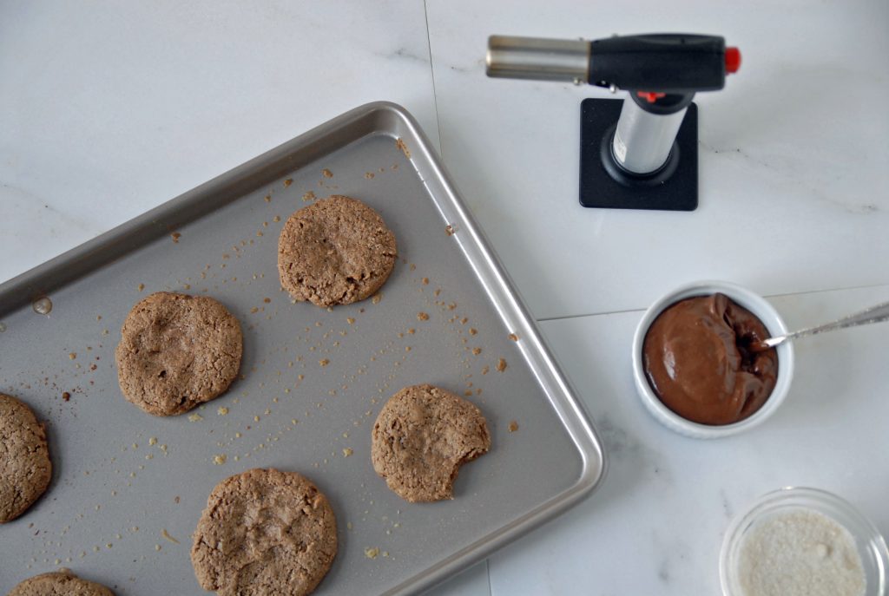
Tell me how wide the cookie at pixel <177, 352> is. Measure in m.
0.078 metres.
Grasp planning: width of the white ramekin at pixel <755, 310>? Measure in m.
0.090 metres.
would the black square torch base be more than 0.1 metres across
No.
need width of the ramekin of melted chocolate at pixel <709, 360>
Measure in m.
0.076 metres.
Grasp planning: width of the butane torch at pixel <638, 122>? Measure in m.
0.130 metres.
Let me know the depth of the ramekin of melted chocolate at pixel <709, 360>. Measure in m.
0.576 metres.
